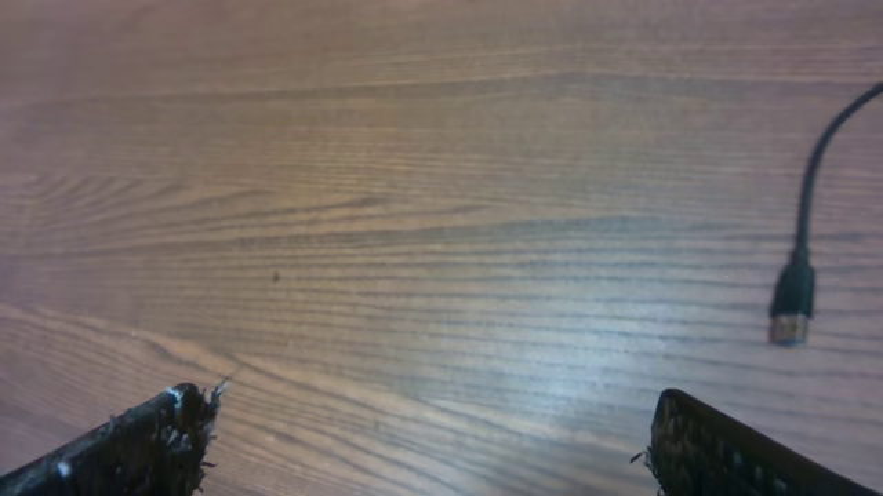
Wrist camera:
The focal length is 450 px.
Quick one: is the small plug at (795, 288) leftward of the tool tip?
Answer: No.
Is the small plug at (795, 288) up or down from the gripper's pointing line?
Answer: You'd move down.
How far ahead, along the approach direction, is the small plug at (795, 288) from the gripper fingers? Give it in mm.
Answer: Something like 117 millimetres.
